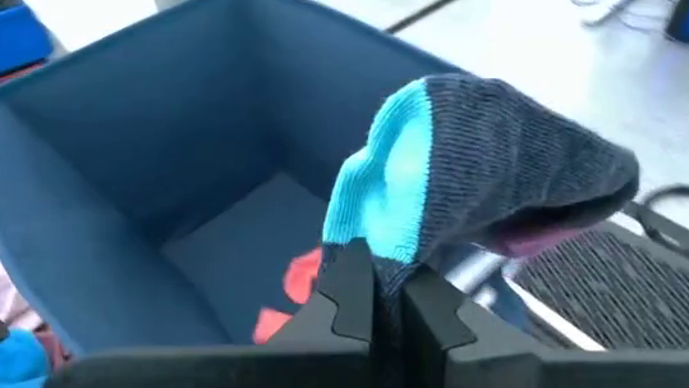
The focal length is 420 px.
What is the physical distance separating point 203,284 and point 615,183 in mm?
455

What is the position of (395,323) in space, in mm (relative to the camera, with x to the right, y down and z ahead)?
(11, 27, 87)

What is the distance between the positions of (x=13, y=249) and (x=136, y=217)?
246mm

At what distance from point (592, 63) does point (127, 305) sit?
2110 mm

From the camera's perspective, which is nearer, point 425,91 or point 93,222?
point 425,91

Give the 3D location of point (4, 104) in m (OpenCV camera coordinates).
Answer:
(-0.283, -0.074, 0.337)

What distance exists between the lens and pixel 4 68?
1659 mm

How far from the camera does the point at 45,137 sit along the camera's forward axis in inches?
14.58

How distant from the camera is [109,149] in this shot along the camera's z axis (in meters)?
0.415

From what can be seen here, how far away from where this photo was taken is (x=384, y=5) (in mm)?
2367

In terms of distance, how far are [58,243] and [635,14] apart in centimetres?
257.7

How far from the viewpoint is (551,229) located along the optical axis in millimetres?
132

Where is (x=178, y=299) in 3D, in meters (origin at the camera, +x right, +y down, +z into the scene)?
(-0.166, 0.105, 0.412)

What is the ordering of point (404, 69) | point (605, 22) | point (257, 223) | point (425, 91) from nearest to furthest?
point (425, 91) → point (404, 69) → point (257, 223) → point (605, 22)

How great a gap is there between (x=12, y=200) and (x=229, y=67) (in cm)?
25.4

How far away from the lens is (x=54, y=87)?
0.359 meters

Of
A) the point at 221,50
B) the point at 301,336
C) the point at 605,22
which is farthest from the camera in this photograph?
the point at 605,22

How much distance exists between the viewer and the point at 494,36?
2063 mm

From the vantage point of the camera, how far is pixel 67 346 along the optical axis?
0.635ft

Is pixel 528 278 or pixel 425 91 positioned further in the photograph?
pixel 528 278

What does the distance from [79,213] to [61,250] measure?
0.270 ft

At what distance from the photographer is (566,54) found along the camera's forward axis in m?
1.912

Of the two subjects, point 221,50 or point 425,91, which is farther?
point 221,50
